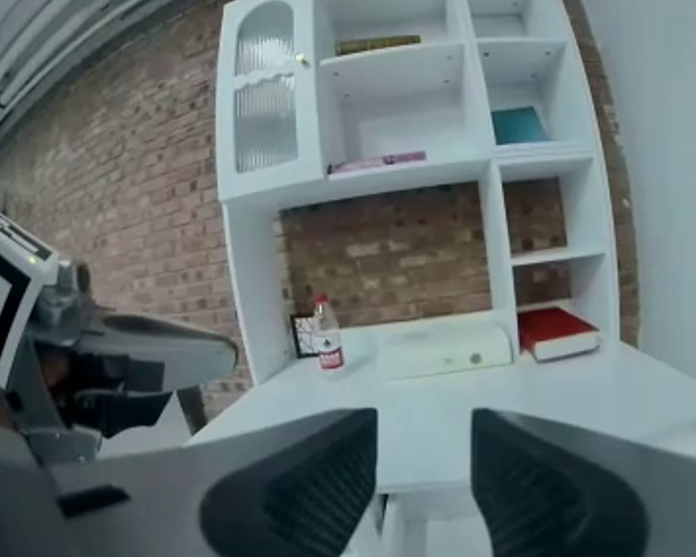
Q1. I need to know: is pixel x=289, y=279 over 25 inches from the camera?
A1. yes

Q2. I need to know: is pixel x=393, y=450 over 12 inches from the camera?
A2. yes

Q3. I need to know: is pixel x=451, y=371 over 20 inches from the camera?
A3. yes

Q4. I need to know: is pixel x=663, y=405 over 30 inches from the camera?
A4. no

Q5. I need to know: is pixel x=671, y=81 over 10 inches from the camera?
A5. yes

